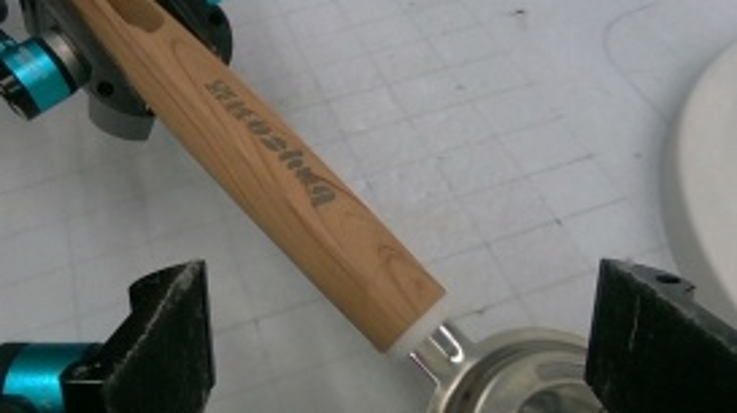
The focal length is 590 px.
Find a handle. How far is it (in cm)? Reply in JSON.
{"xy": [230, 130], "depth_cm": 12.8}
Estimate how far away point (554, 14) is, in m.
0.233
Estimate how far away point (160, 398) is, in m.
0.077
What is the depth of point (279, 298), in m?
0.168
